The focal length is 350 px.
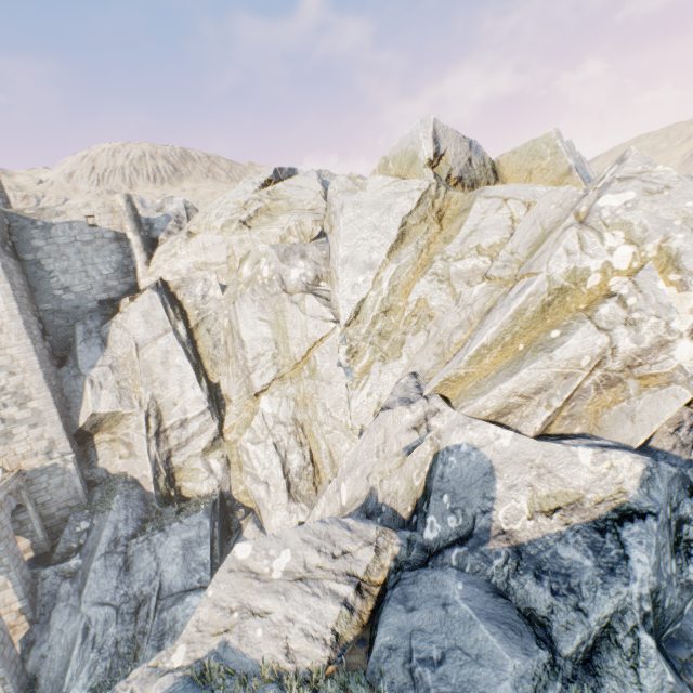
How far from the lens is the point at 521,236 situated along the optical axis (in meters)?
10.7

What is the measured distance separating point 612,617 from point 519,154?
19.7m

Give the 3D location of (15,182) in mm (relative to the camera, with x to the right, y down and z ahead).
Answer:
(-68618, -34028, 71875)

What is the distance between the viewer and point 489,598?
521cm

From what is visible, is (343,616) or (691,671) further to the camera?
(343,616)

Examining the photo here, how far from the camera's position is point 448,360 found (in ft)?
36.5

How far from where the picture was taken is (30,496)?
18.8 m

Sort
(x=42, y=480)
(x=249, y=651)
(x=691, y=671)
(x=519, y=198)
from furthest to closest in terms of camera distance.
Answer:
1. (x=42, y=480)
2. (x=519, y=198)
3. (x=249, y=651)
4. (x=691, y=671)

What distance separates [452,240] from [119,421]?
2048cm

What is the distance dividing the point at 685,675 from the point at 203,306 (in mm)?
22638

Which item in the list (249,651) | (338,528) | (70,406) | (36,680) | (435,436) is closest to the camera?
(249,651)

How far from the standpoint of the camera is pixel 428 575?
591 cm

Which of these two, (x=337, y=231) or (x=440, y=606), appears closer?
(x=440, y=606)

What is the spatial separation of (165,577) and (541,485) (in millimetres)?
17787

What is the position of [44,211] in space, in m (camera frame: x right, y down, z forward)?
(-18.18, -8.13, 20.89)

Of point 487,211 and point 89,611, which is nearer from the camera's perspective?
point 487,211

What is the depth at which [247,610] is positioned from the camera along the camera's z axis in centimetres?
627

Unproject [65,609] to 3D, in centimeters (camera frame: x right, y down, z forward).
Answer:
(-1304, 1218, 1608)

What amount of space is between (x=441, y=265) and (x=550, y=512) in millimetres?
10089

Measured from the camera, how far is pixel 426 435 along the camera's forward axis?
8.75 meters

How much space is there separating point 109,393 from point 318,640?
19679 millimetres

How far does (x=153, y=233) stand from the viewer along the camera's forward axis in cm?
2391

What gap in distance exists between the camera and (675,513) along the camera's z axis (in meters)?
4.86
